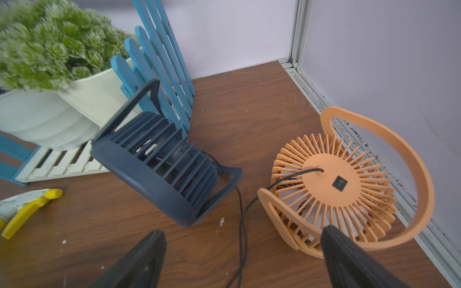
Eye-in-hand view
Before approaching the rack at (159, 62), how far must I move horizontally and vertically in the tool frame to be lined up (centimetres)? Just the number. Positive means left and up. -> 12.3, 8.4
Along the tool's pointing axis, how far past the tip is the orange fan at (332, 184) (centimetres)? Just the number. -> 7.1
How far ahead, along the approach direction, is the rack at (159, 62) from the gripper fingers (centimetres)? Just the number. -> 21.1
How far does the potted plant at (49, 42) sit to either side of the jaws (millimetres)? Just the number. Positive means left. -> 203
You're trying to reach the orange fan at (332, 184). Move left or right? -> right
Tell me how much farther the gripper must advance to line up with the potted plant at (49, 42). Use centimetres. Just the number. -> 13.4
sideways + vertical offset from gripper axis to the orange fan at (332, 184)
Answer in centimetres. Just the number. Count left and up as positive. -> -9.6, -2.2
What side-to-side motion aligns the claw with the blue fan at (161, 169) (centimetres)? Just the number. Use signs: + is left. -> 7.5
